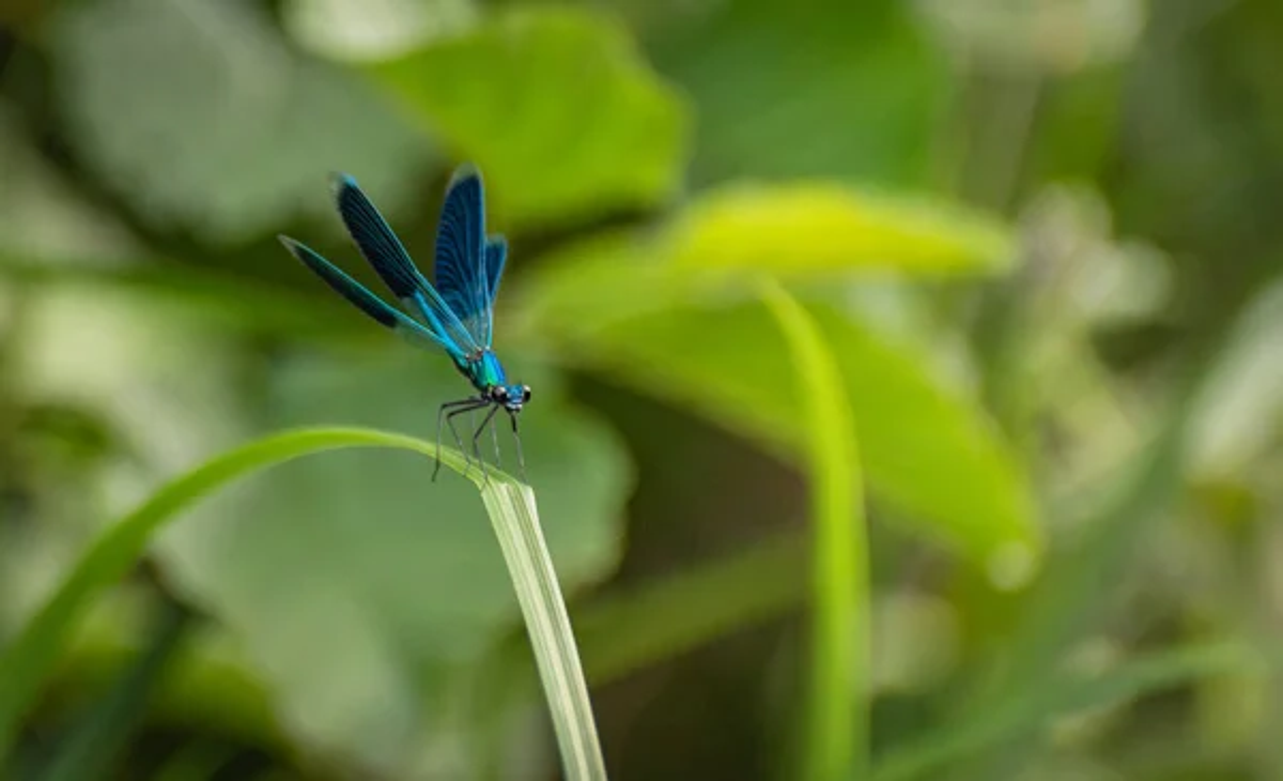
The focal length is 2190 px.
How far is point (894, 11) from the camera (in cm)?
45.3
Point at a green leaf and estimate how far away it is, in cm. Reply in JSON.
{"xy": [762, 405], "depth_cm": 39.5}
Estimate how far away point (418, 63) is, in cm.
36.5
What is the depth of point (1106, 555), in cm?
42.4
